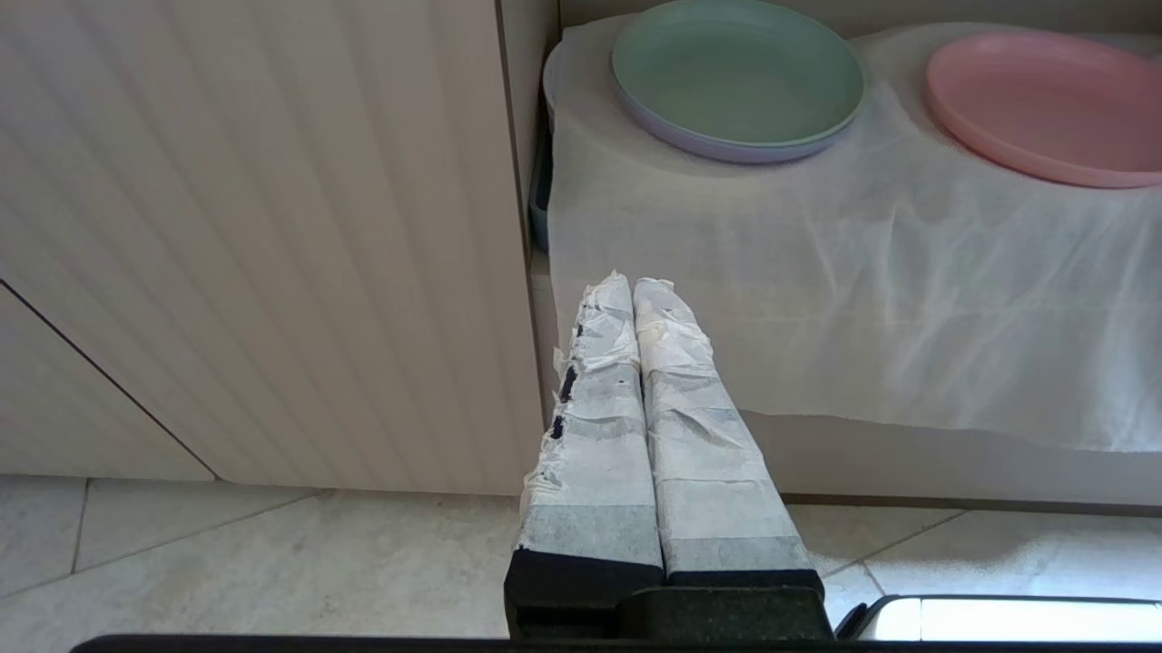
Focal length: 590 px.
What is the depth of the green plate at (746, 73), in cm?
45.4
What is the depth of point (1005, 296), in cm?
41.2
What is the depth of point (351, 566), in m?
0.684
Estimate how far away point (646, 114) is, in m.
0.406
